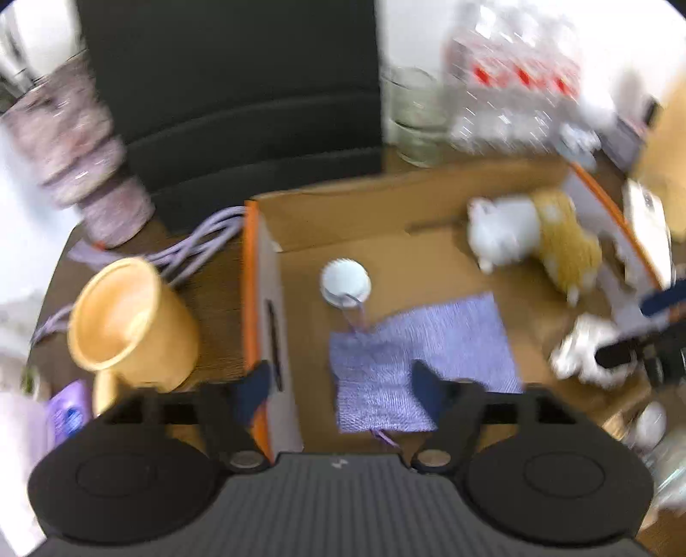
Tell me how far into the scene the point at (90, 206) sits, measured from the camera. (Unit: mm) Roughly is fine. 277 mm.
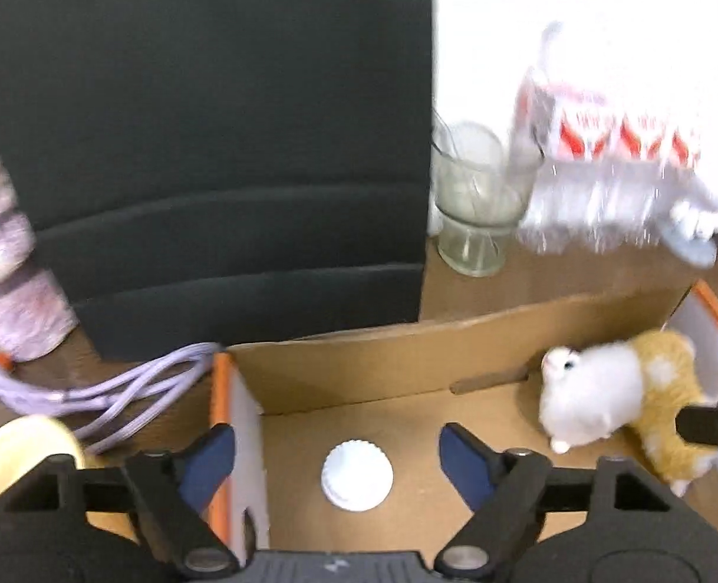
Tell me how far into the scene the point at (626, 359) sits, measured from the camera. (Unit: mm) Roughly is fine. 237 mm.
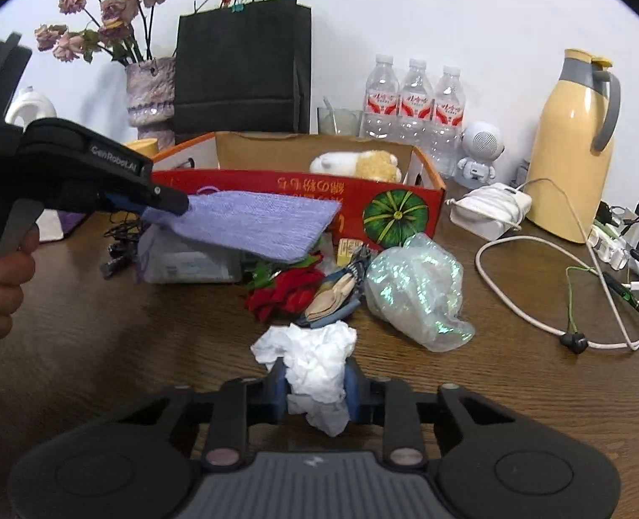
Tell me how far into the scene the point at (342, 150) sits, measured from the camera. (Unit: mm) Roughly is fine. 462 mm.
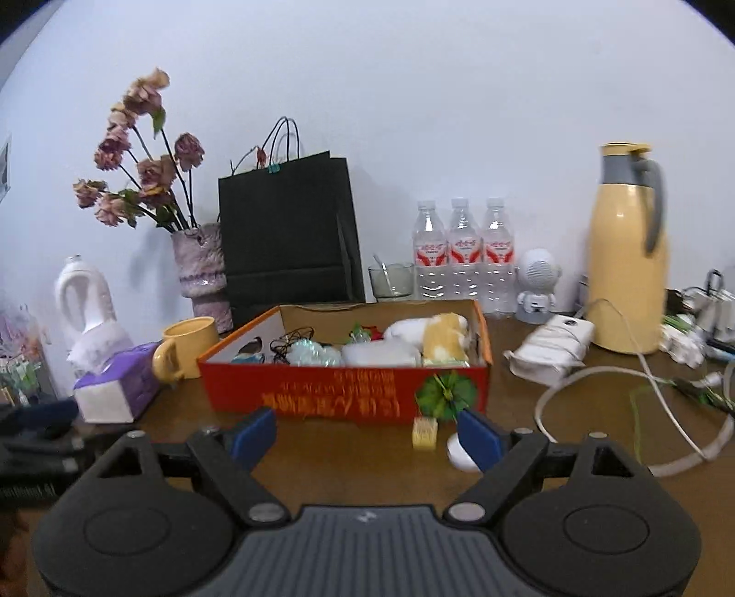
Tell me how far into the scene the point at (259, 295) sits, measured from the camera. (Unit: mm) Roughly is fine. 628 mm.
